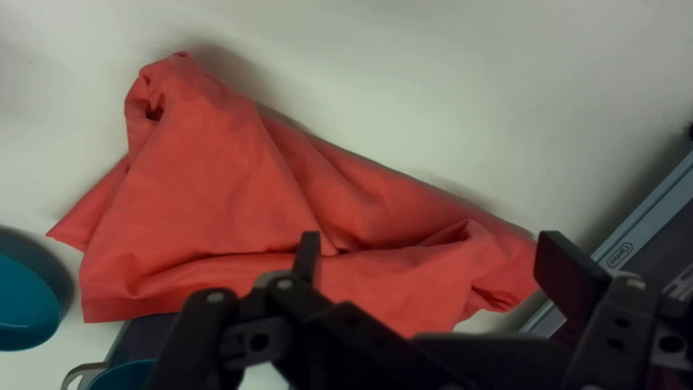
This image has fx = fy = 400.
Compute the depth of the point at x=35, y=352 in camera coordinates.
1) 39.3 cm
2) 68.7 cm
1
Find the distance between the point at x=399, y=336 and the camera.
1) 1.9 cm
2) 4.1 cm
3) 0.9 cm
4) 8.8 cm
4
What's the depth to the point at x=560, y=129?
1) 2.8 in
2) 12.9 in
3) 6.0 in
2
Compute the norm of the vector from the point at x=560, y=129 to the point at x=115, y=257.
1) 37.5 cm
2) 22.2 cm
1
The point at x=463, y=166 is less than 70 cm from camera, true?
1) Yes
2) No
1
